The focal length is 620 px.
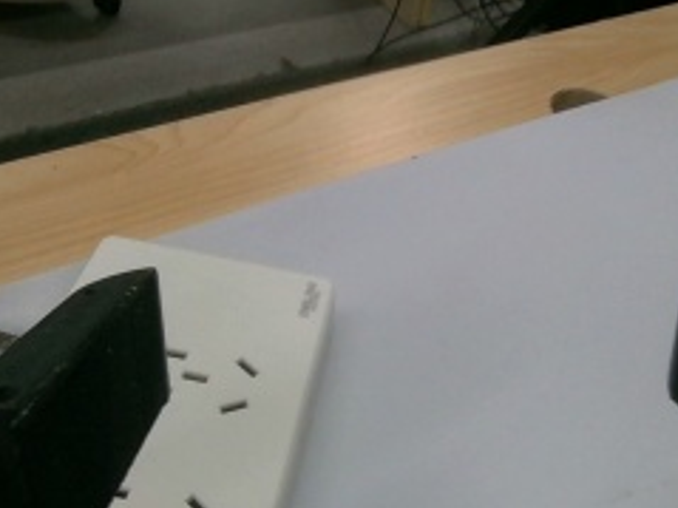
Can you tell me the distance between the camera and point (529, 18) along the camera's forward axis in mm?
1420

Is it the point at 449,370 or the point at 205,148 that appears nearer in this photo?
the point at 449,370

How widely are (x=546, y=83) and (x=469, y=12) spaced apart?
147.7 cm

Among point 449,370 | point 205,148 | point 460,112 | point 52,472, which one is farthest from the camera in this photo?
point 460,112

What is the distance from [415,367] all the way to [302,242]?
0.242 ft

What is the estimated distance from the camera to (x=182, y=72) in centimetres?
144.5

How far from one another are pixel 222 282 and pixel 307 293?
1.17 inches

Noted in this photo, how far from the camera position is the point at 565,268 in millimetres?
266

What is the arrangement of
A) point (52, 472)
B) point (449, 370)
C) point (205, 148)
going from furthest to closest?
point (205, 148) → point (449, 370) → point (52, 472)

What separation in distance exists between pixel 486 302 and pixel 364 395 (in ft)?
0.22

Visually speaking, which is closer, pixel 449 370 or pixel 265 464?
pixel 265 464

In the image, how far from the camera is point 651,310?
0.830ft

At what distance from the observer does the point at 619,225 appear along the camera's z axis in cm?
28.6

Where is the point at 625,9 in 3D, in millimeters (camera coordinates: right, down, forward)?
(628, -535, 1331)

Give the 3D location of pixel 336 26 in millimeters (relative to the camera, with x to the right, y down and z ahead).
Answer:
(-7, -608, 1649)

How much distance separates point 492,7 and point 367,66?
1.684 feet

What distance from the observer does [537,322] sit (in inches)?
9.62

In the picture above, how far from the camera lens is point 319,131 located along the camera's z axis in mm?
349

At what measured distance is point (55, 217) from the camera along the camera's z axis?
0.29m

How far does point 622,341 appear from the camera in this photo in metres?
0.24

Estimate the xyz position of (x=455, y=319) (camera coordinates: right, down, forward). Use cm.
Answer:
(4.6, 2.6, 24.2)

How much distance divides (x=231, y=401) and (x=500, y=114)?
27.0 cm

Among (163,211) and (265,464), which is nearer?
(265,464)
